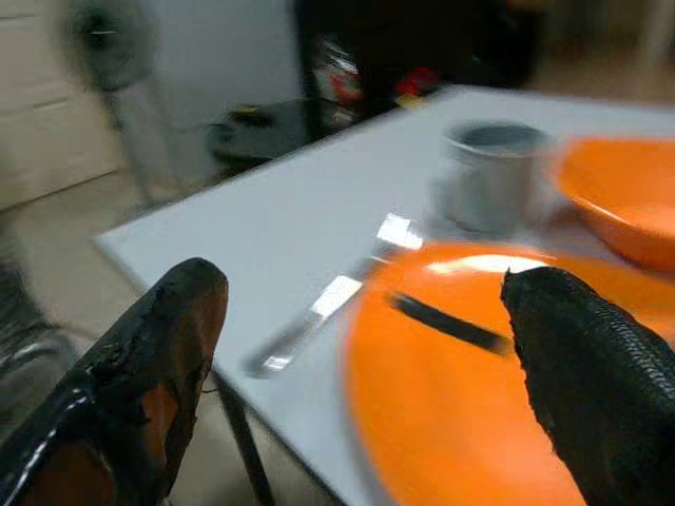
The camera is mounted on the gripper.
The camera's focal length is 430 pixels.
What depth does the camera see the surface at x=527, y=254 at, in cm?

33.0 cm

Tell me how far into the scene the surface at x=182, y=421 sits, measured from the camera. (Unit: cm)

7.3 cm

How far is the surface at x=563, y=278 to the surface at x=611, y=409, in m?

0.027 m

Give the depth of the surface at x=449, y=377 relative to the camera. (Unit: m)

0.247 m

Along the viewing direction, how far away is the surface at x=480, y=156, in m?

0.323 m

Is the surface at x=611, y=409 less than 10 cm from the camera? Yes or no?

yes

